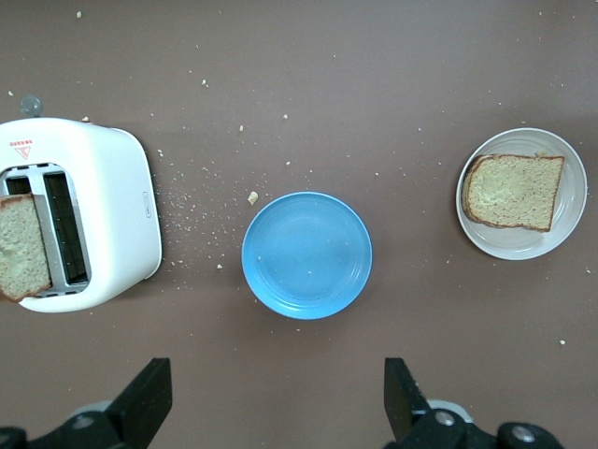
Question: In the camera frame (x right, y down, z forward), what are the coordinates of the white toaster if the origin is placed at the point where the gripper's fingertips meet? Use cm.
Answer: (-22.8, -12.1, 23.3)

